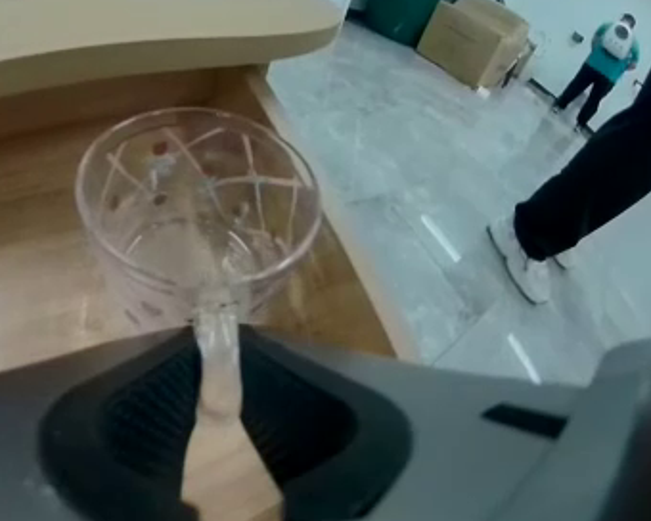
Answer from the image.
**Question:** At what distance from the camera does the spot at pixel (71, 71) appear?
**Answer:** Around 6.6 centimeters.

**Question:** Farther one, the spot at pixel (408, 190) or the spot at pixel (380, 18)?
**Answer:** The spot at pixel (380, 18), by depth.

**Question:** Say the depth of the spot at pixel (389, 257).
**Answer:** Roughly 72.8 centimeters from the viewpoint.

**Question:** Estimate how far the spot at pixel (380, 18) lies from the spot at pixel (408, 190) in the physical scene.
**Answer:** Looks like 203.7 centimeters.

